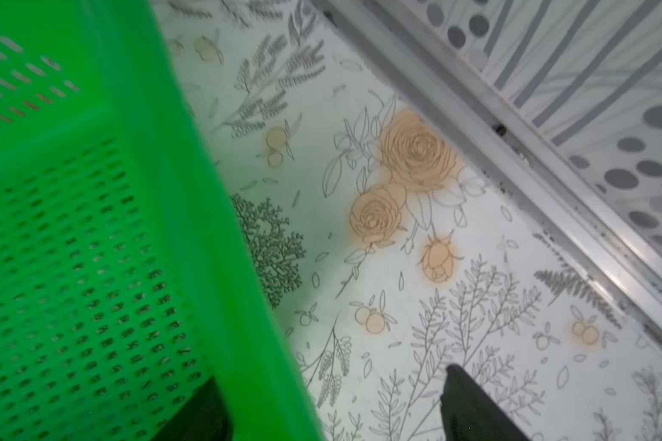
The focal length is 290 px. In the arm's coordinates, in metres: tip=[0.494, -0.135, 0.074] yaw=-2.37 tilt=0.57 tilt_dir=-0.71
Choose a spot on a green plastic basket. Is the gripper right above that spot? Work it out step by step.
Green plastic basket: pixel (100, 301)
Where the gripper would land: (346, 332)
Offset right in the picture ≈ -0.125 m
Offset up in the picture ≈ 0.015 m
Picture right, in the arm's axes = (cos(yaw), sin(yaw)) = (cos(-2.37), sin(-2.37)) = (-0.717, -0.697)
Picture up, in the arm's axes = (-sin(yaw), cos(yaw)) = (0.697, -0.717)
Move = offset right × picture right + offset up × picture up = -0.125 × (-0.717, -0.697) + 0.015 × (0.697, -0.717) = (0.100, 0.076) m
Goal = tip + move = (0.494, -0.135) + (0.100, 0.076) = (0.594, -0.059) m
Length of the move = √(0.100² + 0.076²) = 0.126 m
Lined up (within 0.02 m)? 0.126 ≥ 0.02, so no
